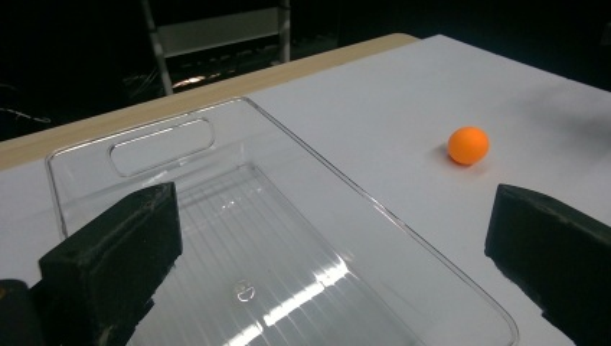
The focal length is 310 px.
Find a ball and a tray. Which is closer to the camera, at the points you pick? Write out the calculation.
Ball: pixel (469, 146), depth ≈ 31.8 cm
Tray: pixel (238, 238), depth ≈ 25.5 cm
Depths: 25.5 < 31.8
Answer: tray
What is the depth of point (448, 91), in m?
0.47
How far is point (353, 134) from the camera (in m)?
0.37
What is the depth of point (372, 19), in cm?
120.6
